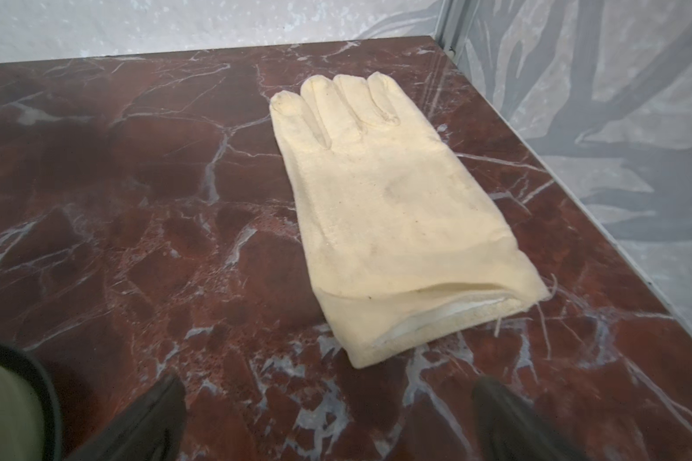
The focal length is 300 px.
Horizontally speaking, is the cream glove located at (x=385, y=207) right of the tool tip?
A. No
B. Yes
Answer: B
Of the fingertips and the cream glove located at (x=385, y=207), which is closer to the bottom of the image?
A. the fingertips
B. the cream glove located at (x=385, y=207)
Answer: A
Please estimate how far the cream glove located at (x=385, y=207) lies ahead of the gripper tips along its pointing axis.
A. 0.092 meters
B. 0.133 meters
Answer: B
